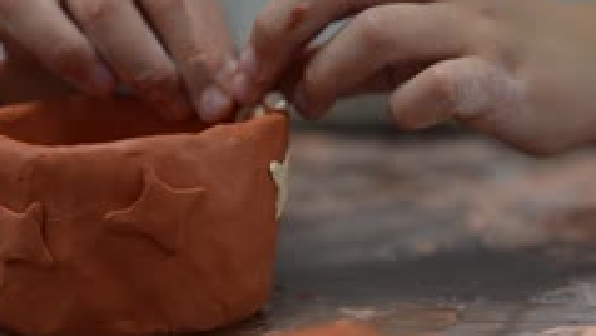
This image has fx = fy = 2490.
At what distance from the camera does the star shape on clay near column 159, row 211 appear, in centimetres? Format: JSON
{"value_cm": 55.7}

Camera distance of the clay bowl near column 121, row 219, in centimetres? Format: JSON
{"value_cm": 55.7}

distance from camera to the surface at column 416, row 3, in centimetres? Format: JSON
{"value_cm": 60.2}

